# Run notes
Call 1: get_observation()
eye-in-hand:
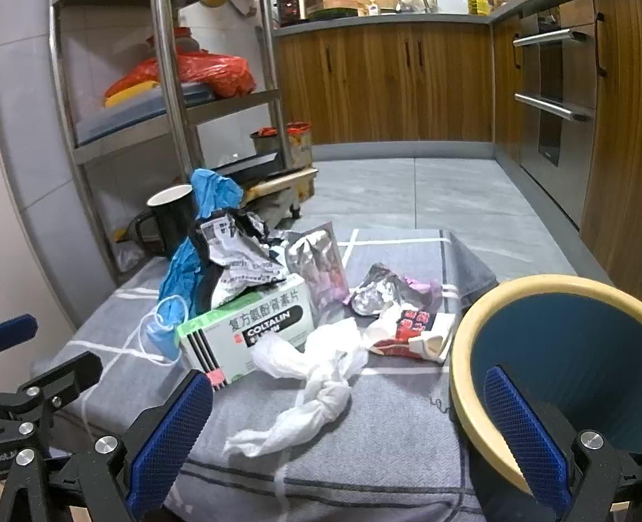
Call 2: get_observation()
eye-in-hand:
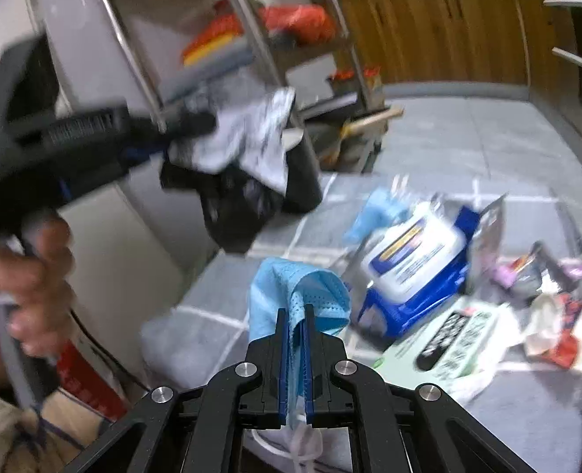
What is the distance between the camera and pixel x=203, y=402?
About 6.2 cm.

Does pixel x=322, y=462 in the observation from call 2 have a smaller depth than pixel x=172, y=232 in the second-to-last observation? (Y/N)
Y.

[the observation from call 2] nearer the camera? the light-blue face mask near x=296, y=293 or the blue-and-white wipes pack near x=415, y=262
The light-blue face mask.

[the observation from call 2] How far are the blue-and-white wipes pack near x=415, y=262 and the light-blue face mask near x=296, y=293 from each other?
About 15.4 cm.

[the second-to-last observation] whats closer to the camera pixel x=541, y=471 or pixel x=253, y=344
Pixel x=541, y=471.

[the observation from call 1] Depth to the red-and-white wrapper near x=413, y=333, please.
About 28.6 cm.

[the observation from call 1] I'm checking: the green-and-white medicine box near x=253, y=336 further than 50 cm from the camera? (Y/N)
N.

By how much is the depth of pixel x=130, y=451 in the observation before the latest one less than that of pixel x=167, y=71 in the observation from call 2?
53.1 cm.

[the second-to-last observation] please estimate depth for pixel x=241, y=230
About 30.0 cm.

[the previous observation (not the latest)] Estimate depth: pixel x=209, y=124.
About 119.5 cm.

